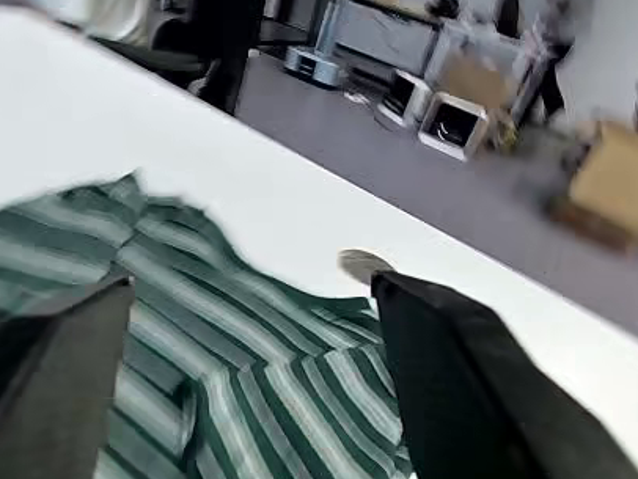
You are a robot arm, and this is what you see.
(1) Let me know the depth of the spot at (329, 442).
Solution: Approx. 235 mm
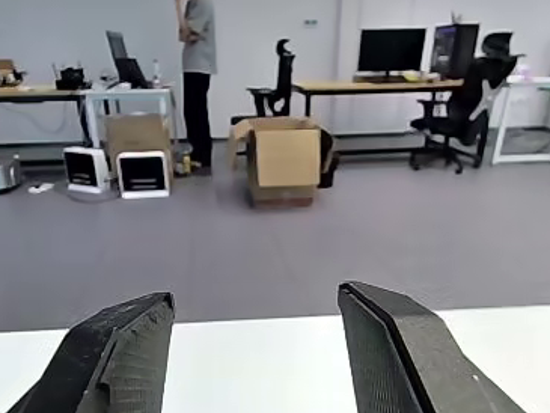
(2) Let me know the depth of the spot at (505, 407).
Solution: Approx. 58 mm
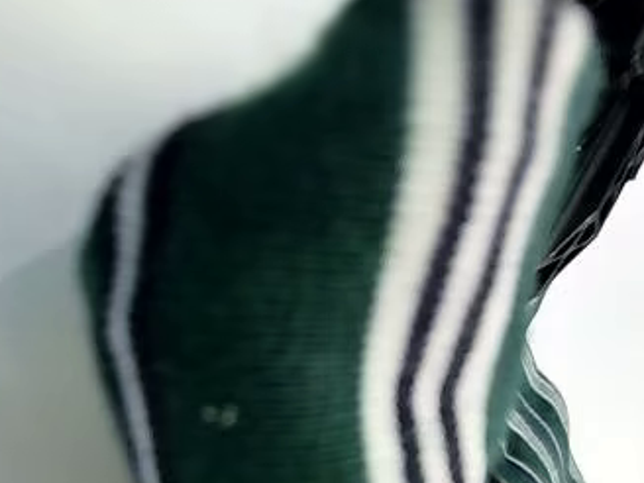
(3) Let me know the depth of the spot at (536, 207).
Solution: Approx. 71 mm
